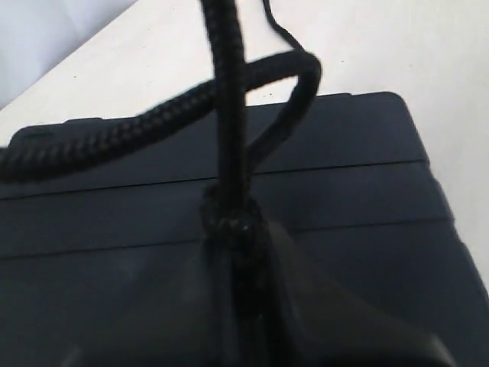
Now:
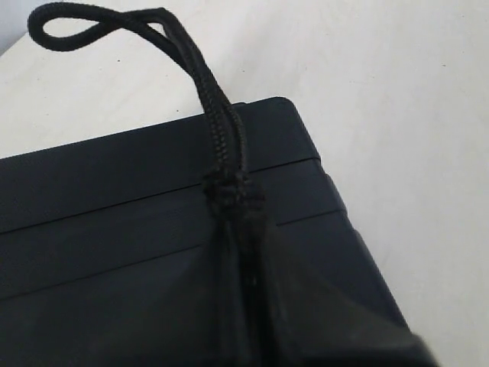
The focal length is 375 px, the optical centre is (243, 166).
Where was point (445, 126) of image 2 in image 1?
out of view
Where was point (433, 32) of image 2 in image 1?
out of view
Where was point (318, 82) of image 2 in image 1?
[416, 81]
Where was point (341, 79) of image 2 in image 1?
[442, 81]
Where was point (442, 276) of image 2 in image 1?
out of view
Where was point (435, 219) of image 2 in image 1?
out of view
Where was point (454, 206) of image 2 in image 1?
out of view
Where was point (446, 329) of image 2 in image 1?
out of view
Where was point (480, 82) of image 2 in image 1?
out of view
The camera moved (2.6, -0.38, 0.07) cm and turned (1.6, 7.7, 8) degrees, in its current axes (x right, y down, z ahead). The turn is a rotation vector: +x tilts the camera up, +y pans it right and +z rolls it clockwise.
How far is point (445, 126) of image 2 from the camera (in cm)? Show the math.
Same point in image 1: out of view, so can't triangulate
Depth by eye: about 31.9 cm
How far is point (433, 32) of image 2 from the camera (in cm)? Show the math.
Same point in image 1: out of view, so can't triangulate
Depth by eye: about 39.6 cm
